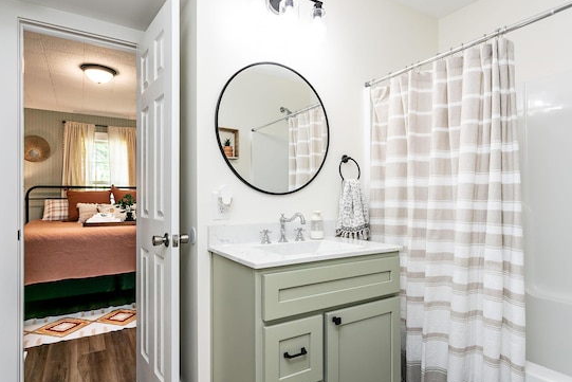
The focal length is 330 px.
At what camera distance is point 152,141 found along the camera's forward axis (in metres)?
1.71

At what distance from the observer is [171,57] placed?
145 cm

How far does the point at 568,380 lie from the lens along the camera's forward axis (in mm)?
1419

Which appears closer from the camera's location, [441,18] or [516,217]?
[516,217]

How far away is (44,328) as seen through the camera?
2.74 m

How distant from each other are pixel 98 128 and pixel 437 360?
601cm

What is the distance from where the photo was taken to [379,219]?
2089mm

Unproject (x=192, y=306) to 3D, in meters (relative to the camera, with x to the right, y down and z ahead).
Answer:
(-0.48, 0.59, 1.63)

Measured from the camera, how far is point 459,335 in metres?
1.63

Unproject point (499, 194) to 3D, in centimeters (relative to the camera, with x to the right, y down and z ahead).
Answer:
(98, 2, 157)

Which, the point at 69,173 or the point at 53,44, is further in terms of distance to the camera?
the point at 69,173

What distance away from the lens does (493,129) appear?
158cm

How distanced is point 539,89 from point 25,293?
4.26m

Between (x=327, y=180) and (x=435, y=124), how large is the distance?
66 centimetres

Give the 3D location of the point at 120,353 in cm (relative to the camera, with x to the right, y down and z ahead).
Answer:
(-125, 122, 236)

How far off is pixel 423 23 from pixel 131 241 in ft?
11.2

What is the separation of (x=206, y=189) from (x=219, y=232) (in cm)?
22

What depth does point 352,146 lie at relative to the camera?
7.19ft

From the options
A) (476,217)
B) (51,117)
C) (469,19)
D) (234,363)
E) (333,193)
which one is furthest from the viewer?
(51,117)

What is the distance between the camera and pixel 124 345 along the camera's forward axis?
250 centimetres

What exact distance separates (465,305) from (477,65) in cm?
117

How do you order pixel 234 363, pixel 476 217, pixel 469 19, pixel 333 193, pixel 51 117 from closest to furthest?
pixel 234 363 < pixel 476 217 < pixel 333 193 < pixel 469 19 < pixel 51 117
